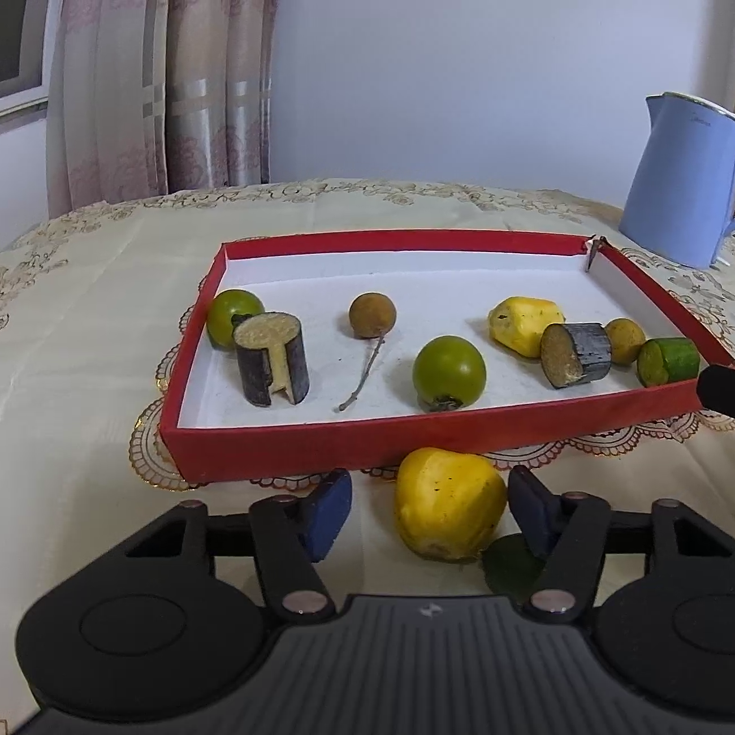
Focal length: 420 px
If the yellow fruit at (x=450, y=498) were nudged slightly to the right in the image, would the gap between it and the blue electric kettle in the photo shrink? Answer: yes
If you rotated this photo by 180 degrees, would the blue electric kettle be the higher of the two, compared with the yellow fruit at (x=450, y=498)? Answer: no
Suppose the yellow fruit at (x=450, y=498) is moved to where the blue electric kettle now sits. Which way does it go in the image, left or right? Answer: right
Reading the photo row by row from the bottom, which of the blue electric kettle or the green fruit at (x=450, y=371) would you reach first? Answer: the green fruit
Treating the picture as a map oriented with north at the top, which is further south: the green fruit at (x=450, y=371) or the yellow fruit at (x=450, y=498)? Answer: the yellow fruit
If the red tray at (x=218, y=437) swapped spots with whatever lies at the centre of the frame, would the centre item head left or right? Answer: left
